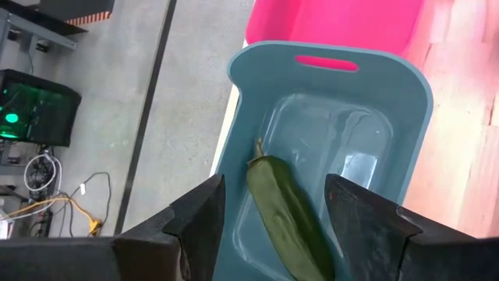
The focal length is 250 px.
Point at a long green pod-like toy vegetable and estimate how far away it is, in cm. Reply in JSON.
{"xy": [284, 211], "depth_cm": 21.0}
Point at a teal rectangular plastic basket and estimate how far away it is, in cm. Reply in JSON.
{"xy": [405, 117], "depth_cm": 17.7}
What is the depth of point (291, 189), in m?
0.223
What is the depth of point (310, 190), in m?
0.233
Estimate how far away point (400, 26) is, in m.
0.218
